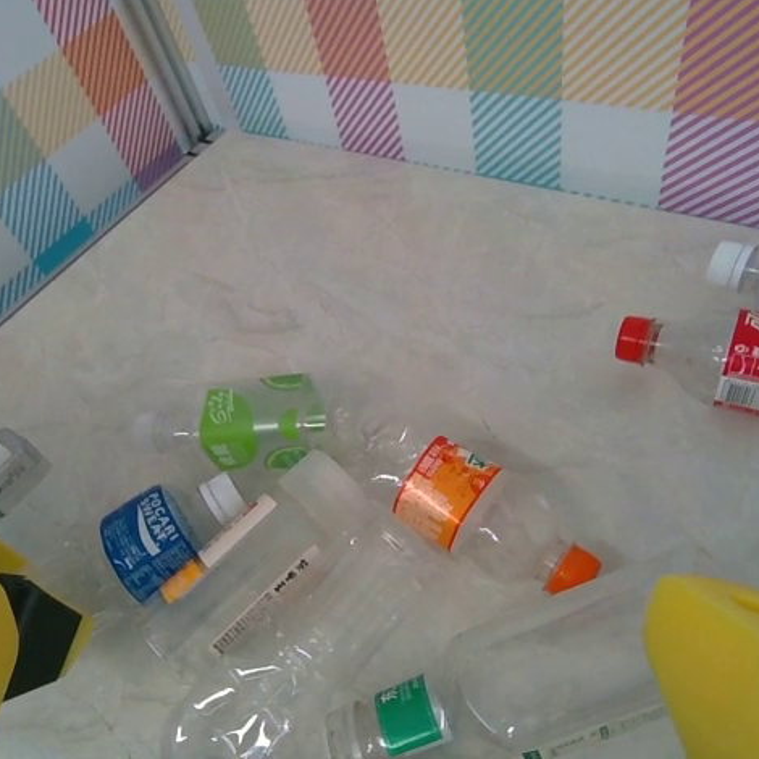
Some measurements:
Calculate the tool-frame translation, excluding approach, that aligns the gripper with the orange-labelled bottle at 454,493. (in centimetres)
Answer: right by 7.6 cm, then down by 14.8 cm
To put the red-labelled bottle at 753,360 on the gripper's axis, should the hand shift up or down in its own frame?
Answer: down
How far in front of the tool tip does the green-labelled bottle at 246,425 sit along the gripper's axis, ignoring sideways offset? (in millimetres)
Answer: 300 mm
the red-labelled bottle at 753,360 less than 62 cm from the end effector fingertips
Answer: yes
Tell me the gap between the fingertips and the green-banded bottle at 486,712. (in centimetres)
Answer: 29.3 cm
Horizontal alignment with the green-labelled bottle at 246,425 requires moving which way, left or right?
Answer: left
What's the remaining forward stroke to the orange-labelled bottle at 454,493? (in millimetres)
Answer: 227 mm
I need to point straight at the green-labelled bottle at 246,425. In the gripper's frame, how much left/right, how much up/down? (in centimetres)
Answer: left by 5.1 cm, then down by 14.7 cm
